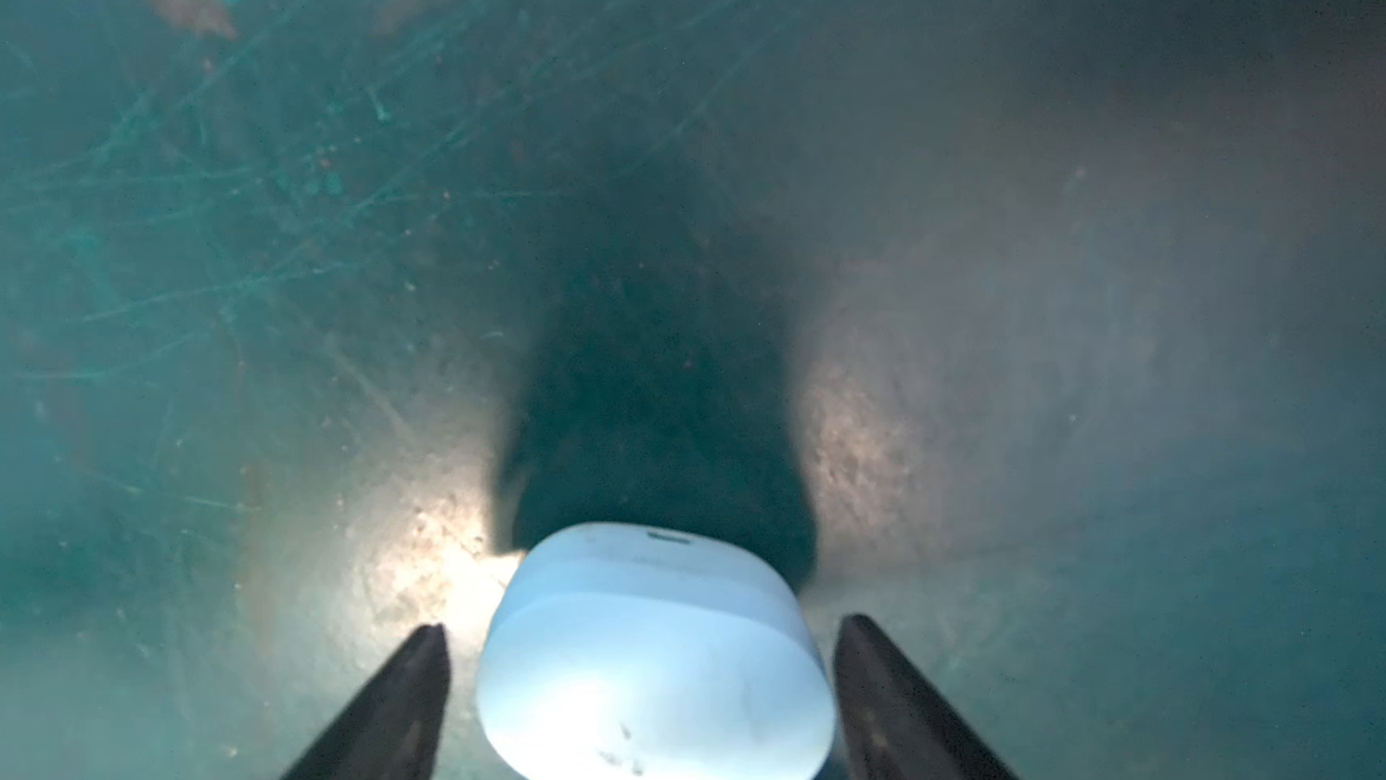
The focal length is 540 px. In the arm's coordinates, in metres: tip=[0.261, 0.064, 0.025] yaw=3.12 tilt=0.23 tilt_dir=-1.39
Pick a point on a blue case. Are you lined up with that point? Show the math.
Blue case: at (651, 690)
Spot straight below the gripper: (650, 661)
Offset right in the picture ≈ 0.000 m
Offset up in the picture ≈ 0.005 m (measured parallel to the ground, though from here the point appears below the landing spot)
Picture right, in the arm's axes = (cos(yaw), sin(yaw)) = (cos(3.12), sin(3.12)) = (-1.000, 0.022)
Picture up, in the arm's axes = (-sin(yaw), cos(yaw)) = (-0.022, -1.000)
Move = offset right × picture right + offset up × picture up = 0.000 × (-1.000, 0.022) + 0.005 × (-0.022, -1.000) = (0.000, -0.005) m
Goal = tip + move = (0.261, 0.064) + (0.000, -0.005) = (0.261, 0.059) m
Distance to move = √(0.000² + (-0.005)²) = 0.005 m
Lined up (within 0.02 m)? 0.005 < 0.02, so yes
